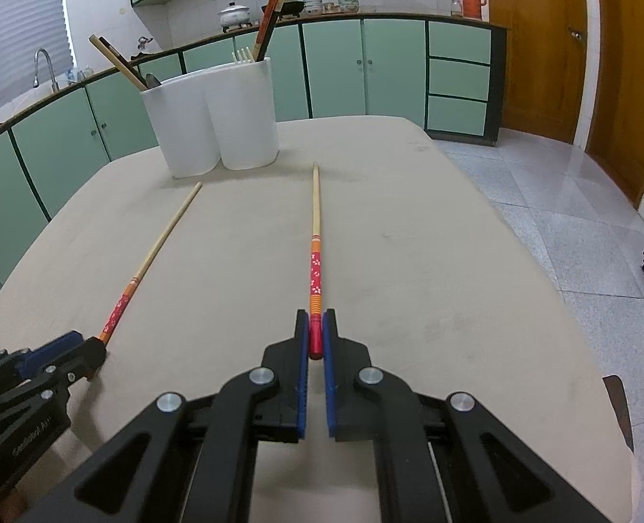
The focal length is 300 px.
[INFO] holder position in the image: (217, 119)
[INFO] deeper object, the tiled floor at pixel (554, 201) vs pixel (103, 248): tiled floor at pixel (554, 201)
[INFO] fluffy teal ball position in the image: Fluffy teal ball not visible.
